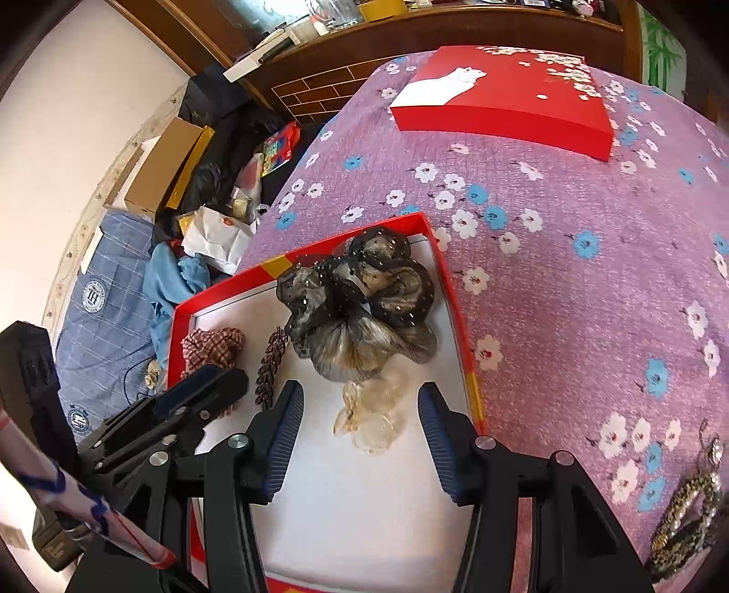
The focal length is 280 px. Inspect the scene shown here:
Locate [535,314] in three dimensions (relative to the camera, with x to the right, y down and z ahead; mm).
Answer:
(111, 0, 152)

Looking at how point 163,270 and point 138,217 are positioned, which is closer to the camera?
point 163,270

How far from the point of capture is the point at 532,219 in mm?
172

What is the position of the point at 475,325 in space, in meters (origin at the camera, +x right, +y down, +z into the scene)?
(0.073, 0.007, 0.167)

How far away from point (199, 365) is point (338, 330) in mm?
136

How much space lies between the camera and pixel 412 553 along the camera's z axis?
124 millimetres

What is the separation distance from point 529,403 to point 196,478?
16.6 centimetres

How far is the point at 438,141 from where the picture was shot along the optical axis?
23.7 centimetres

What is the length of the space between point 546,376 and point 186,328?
323 mm

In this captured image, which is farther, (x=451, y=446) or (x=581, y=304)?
(x=581, y=304)

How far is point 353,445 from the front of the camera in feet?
0.54

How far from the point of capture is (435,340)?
6.45 inches

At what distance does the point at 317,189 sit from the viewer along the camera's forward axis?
273mm

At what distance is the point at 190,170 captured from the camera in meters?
0.70

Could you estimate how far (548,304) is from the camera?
0.15 meters

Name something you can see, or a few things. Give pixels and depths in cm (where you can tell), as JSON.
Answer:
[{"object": "box lid", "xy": [501, 91]}, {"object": "see-thru shell-petal hair clip", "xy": [369, 420], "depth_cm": 16.6}, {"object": "big grey-black gauzy scrunchie", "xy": [365, 310], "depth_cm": 15.8}]

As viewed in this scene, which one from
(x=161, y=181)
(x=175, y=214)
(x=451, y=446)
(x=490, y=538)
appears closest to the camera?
(x=490, y=538)

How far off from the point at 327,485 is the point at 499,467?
135mm
